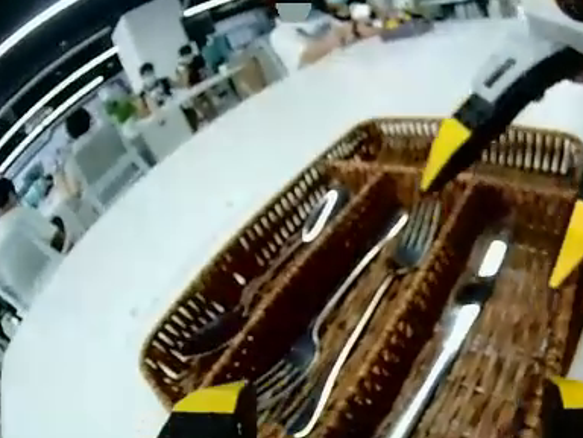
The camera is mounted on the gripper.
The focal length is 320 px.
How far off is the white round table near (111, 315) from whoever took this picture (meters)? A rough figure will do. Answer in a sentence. In this image, the depth of the white round table near (111, 315) is roughly 0.38 m.
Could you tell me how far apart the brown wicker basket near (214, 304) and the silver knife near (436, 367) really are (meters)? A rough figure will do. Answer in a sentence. The estimated distance from the silver knife near (436, 367) to the brown wicker basket near (214, 304) is 0.19 m.
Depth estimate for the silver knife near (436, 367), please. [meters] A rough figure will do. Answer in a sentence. In camera coordinates, the silver knife near (436, 367) has a depth of 0.16 m.
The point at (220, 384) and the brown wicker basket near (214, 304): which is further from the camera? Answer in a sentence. Between the brown wicker basket near (214, 304) and the point at (220, 384), the one that lies farther from the camera is the brown wicker basket near (214, 304).
